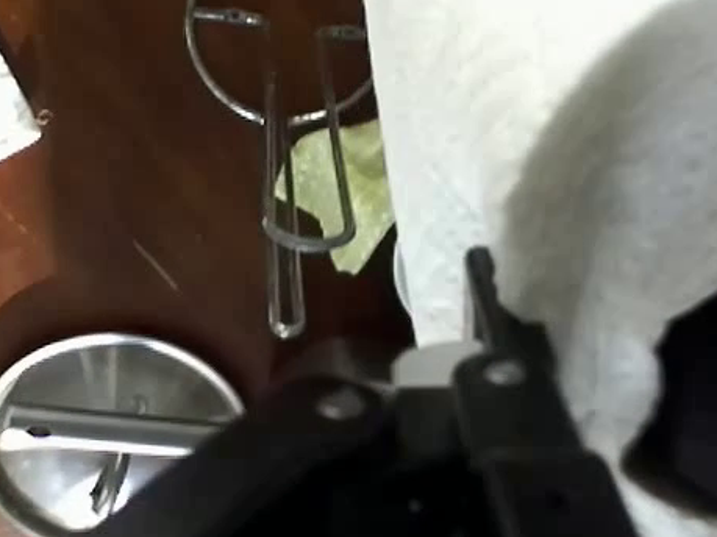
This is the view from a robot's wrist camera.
Q: Is pixel <474, 281> more than 4 inches from where the picture was taken?
A: Yes.
Q: Is pixel <121, 255> more distant from the camera than 20 inches?
A: Yes.
Q: For the log: distance between pixel <171, 523> and pixel <80, 178>, in inches? No need to be exact.
A: Roughly 25 inches.
